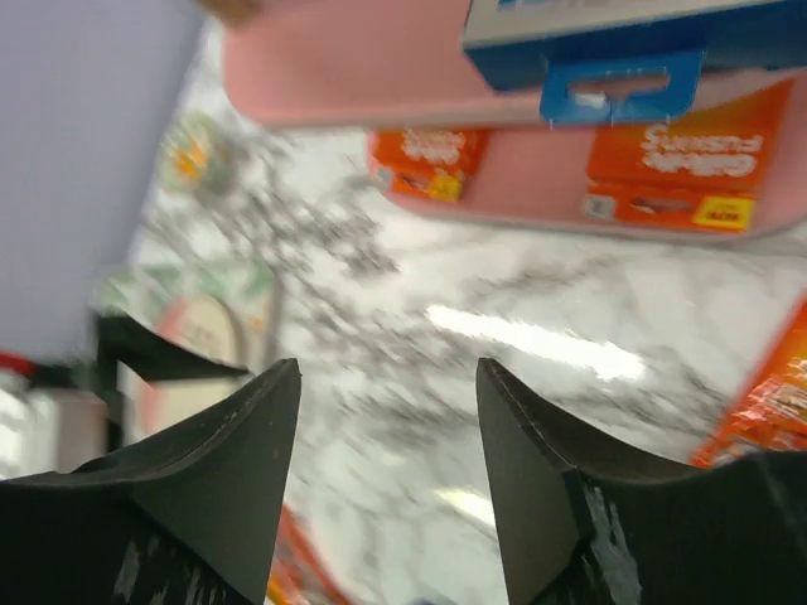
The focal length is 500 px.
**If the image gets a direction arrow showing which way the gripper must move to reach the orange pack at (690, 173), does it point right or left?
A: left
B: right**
B: right

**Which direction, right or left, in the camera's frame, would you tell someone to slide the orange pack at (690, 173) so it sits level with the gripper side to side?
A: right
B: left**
B: left

